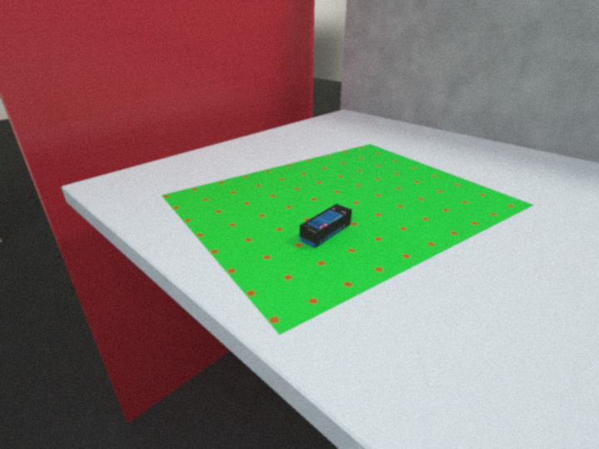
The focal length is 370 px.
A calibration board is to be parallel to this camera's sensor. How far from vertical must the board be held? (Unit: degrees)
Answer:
30°
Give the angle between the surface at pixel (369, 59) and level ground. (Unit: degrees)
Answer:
90°
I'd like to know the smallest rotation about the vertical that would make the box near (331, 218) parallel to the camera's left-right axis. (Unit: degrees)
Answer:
49°
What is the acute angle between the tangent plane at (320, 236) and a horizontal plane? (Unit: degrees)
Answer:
90°
